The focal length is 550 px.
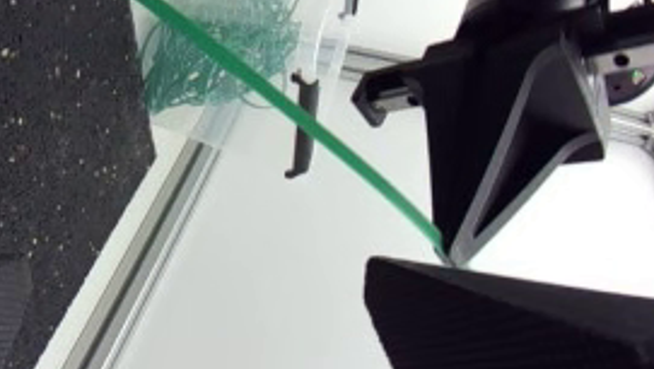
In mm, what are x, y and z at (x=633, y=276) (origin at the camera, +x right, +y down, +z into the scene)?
(440, 136, 684)

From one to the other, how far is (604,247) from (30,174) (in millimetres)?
718

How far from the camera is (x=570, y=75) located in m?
0.177

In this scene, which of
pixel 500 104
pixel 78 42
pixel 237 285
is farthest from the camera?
pixel 237 285

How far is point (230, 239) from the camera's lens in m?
0.668

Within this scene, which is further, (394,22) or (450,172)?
(394,22)

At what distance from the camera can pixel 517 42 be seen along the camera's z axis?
0.183 metres

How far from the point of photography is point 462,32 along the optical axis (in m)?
0.217

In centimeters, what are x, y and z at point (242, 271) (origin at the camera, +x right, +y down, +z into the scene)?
(-9.8, 10.4, 64.2)

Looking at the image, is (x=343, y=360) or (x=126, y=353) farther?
(x=343, y=360)

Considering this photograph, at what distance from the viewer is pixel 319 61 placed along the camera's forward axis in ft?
2.198

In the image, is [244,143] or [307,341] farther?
[307,341]

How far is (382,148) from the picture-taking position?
79.9 cm

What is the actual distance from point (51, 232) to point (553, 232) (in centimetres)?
63.1

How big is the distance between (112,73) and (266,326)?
1.075 ft

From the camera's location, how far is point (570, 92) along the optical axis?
18.3 centimetres

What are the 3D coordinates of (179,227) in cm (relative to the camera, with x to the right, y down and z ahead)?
(-17.5, 5.4, 64.2)

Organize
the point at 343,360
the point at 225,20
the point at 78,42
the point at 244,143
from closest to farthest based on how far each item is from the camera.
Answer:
the point at 78,42 < the point at 225,20 < the point at 244,143 < the point at 343,360

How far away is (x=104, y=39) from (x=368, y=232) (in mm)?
417

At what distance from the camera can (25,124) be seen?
0.318 meters

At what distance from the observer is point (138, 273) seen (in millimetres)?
572

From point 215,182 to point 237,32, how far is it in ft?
1.048

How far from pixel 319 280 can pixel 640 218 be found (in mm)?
513
